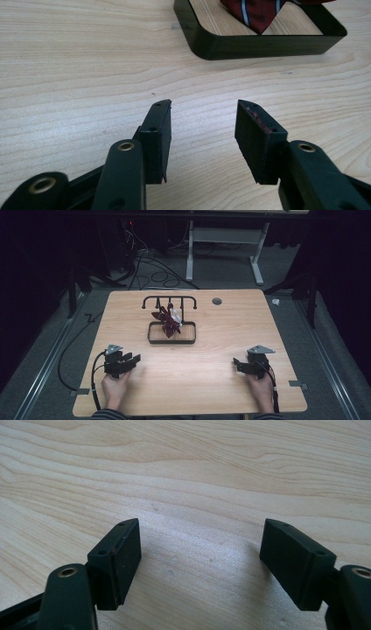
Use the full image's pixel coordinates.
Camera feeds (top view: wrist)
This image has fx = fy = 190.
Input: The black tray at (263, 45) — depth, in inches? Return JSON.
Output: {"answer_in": 7.5}
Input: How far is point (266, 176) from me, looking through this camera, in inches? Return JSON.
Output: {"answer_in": 3.0}
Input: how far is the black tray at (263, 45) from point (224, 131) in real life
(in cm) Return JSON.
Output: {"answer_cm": 10.2}
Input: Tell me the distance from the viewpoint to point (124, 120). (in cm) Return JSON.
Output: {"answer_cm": 13.6}
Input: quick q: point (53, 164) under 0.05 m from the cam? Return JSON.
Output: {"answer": false}
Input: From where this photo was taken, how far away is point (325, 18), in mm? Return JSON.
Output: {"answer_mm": 249}
